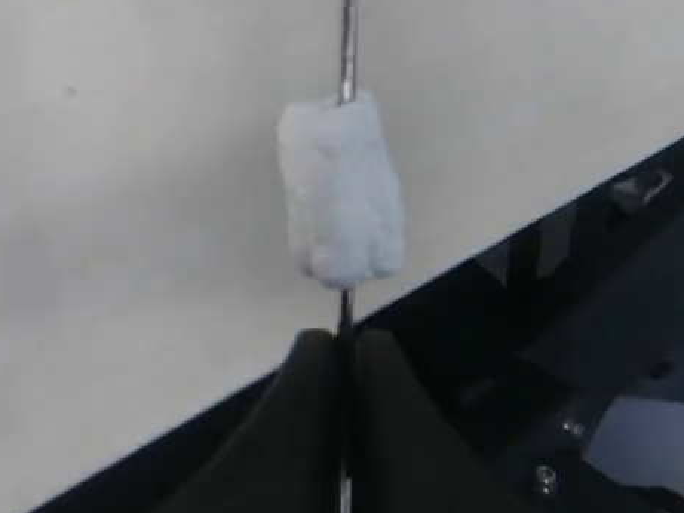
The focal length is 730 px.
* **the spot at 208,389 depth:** 21 cm
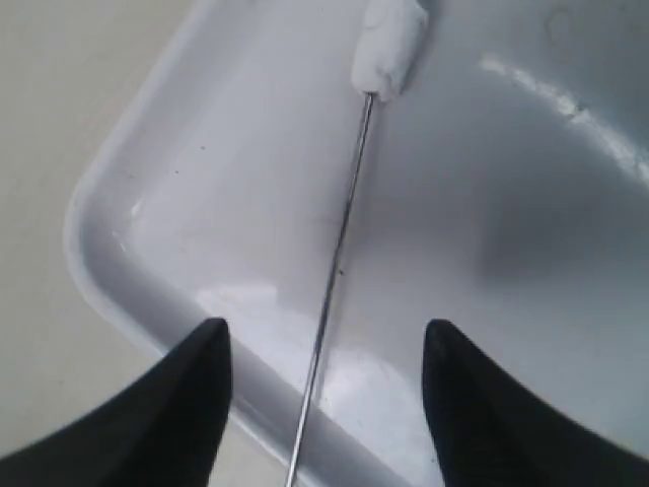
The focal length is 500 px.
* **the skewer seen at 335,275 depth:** 16 cm
